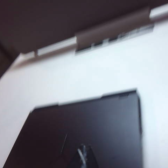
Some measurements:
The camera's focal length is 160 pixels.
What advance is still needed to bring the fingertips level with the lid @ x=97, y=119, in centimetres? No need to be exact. 23
